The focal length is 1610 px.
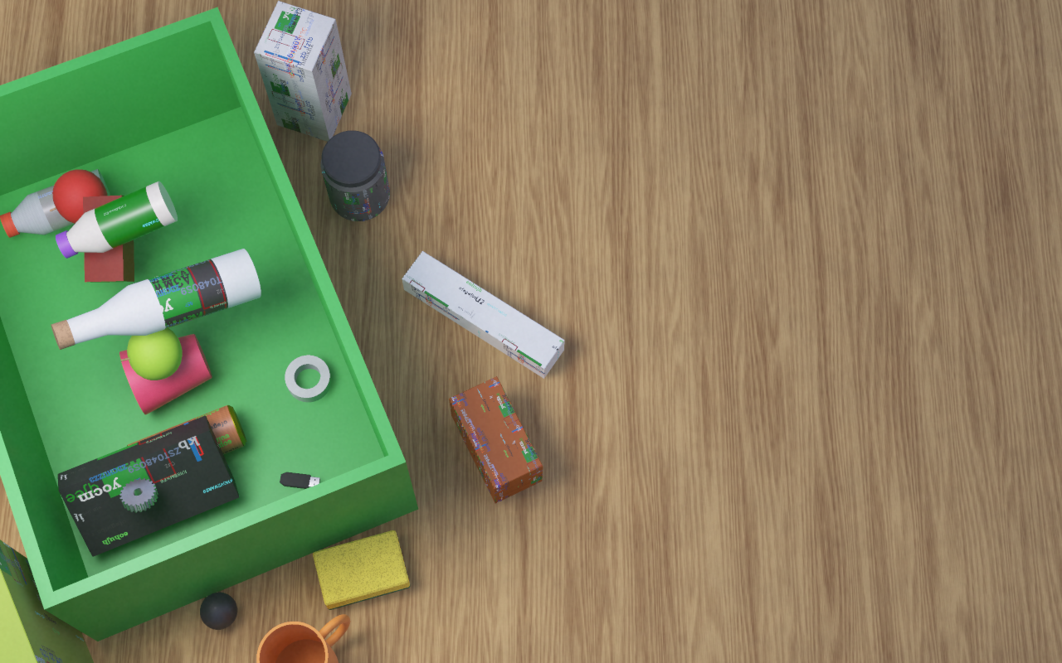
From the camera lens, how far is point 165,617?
187.1 cm

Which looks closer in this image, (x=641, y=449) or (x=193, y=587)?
(x=193, y=587)

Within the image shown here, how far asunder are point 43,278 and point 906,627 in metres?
1.132

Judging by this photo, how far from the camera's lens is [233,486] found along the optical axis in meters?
1.875

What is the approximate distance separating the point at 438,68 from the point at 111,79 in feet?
1.410

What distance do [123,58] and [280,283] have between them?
0.332 meters

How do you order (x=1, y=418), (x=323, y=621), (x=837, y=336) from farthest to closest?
(x=837, y=336) > (x=323, y=621) > (x=1, y=418)

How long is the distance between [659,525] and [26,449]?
73.5cm

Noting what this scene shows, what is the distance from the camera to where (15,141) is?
194.6 cm

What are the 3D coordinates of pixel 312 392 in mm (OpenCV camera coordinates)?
(-264, 74, 1940)

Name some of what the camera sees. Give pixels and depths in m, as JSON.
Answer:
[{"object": "box", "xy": [161, 460], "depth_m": 1.835}, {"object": "bottle", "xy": [119, 221], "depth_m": 1.848}]

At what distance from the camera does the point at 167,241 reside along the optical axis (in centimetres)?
202.5

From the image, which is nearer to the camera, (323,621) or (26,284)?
(323,621)

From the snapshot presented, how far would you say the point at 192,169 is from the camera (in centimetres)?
205.9

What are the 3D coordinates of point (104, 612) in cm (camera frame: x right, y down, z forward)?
(-46.7, 30.8, 176.0)

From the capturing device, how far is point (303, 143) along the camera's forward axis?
2075 millimetres

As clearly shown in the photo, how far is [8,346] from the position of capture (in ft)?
6.456

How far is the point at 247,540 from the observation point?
1734mm
